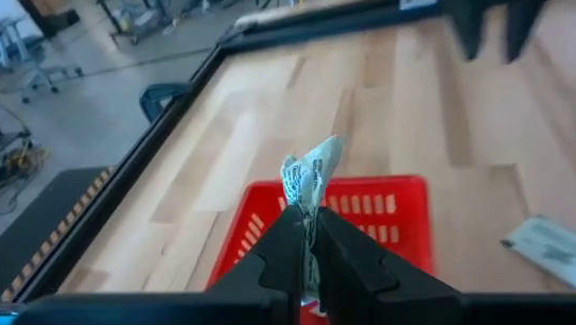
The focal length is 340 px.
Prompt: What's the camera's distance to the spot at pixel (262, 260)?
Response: 6.9 cm.

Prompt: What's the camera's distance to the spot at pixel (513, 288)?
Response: 19.3 cm.

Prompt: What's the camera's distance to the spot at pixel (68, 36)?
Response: 450.4 cm.

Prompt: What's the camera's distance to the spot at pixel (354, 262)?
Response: 6.9 cm.

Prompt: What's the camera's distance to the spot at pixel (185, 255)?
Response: 28.0 cm.

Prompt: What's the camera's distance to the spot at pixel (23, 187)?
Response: 224.3 cm.

